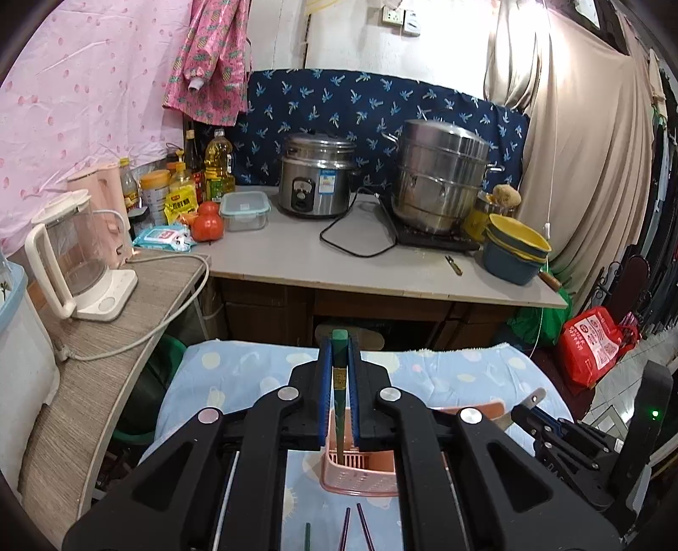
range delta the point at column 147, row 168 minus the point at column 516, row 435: 15.6 in
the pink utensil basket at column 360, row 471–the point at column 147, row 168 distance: 40.6 in
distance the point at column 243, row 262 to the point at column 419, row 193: 19.9 in
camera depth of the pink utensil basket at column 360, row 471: 6.5 in
